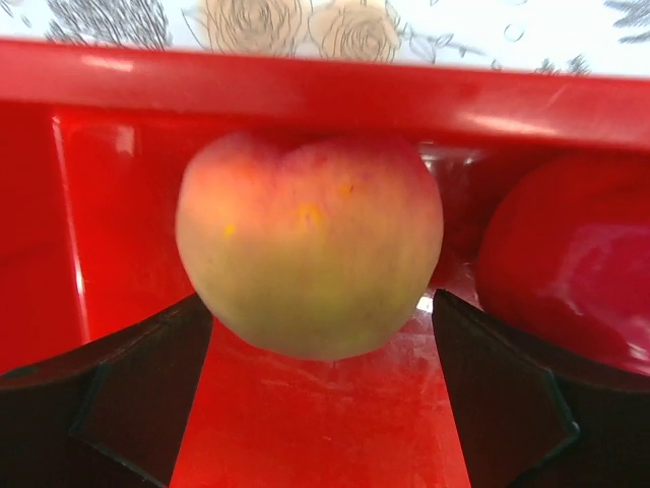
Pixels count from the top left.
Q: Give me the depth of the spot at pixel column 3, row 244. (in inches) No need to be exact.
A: 6 in.
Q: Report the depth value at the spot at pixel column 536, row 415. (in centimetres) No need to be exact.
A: 7 cm.
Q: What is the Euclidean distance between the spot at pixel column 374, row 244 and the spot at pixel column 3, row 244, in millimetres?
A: 147 mm.
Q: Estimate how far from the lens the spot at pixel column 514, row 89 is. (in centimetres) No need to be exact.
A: 8 cm.
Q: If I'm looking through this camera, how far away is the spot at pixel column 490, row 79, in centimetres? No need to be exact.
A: 8 cm.
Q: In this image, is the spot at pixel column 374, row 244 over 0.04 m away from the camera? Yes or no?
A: Yes.
